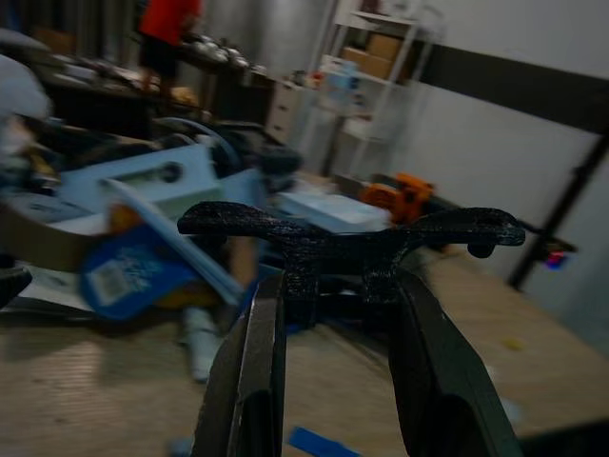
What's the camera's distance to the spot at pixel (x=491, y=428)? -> 2.5 in
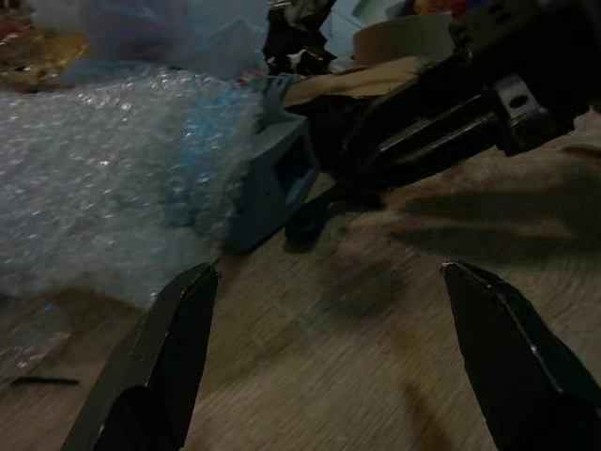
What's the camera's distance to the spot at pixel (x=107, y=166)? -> 6.3 in
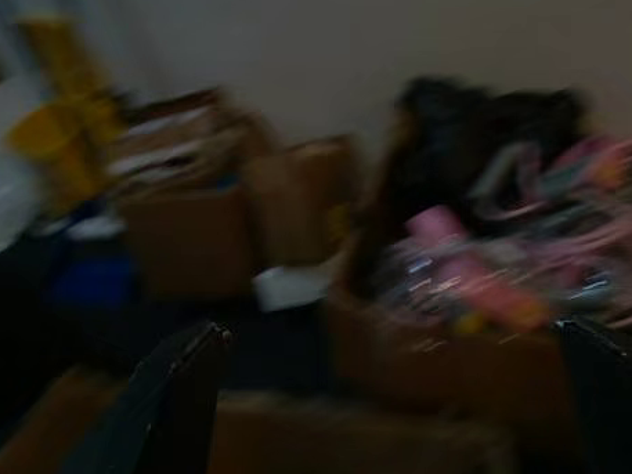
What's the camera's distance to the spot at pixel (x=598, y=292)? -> 25.0 in
